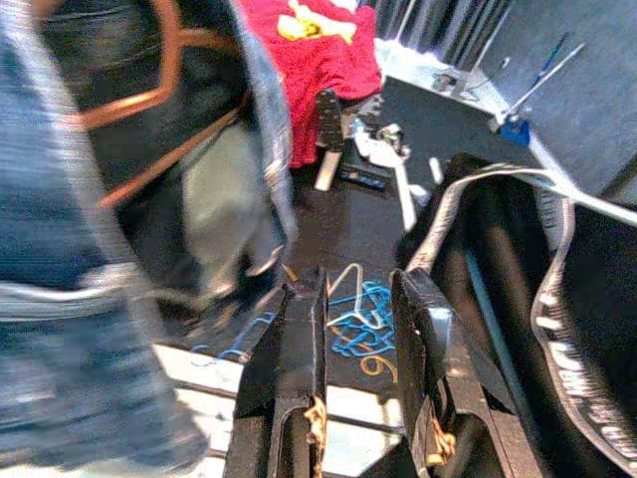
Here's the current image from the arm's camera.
(1) Which one is closer up, the point at (294, 17) or the point at (442, 452)?
Solution: the point at (442, 452)
(2) How far from the camera would you say the point at (340, 49) is?
Solution: around 116.5 cm
(3) Compute the depth of the point at (433, 389) in camera coordinates.
Solution: around 7.1 cm
